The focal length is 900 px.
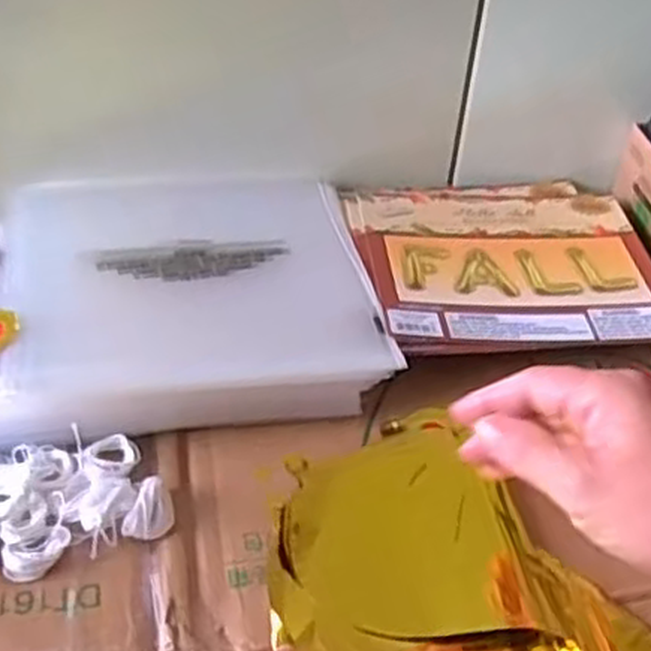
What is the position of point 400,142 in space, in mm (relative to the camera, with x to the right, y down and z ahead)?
(62, -152, 752)

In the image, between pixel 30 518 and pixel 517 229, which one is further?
pixel 517 229

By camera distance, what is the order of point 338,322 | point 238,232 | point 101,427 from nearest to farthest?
1. point 101,427
2. point 338,322
3. point 238,232

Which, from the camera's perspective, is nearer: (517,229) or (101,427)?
(101,427)

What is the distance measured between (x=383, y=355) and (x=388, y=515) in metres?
0.099

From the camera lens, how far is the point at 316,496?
466 mm

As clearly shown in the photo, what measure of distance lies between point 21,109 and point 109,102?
68 mm

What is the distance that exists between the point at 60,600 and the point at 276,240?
0.913 feet

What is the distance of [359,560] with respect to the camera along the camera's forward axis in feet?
1.442

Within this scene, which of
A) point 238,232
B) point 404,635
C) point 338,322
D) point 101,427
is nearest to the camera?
point 404,635

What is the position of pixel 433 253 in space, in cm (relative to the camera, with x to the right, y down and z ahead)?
(7.3, -4.9, 60.9)

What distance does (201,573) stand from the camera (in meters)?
0.438

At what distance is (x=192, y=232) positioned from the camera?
605 mm

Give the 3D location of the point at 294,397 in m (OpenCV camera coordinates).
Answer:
(-0.018, 0.040, 0.507)

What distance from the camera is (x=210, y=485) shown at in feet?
1.573

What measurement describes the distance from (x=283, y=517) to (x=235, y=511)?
28mm

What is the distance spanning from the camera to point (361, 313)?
545 mm

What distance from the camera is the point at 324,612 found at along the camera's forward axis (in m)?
0.419

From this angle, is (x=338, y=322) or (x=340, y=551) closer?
(x=340, y=551)

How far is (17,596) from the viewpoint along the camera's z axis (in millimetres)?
423

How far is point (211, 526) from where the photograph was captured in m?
0.460

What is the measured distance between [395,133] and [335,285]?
0.236m

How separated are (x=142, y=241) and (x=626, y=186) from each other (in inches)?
14.36
